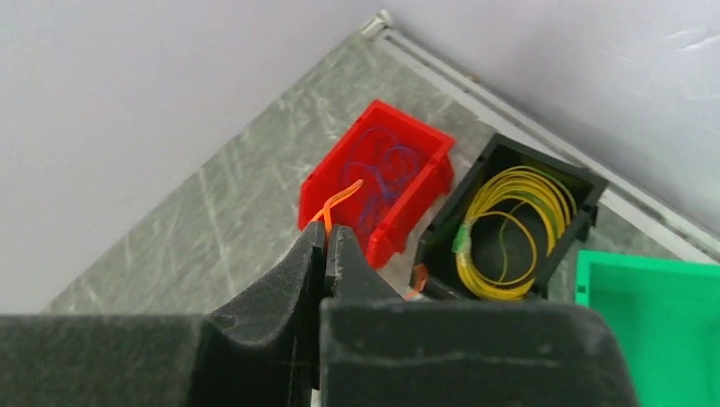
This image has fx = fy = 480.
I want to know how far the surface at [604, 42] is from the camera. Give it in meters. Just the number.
0.426
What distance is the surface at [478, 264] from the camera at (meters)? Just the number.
0.529
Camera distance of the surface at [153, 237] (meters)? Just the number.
0.708
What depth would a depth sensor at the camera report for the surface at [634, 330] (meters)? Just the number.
0.454
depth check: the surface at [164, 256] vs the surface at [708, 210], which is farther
surface at [164, 256]
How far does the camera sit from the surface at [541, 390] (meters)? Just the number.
0.032
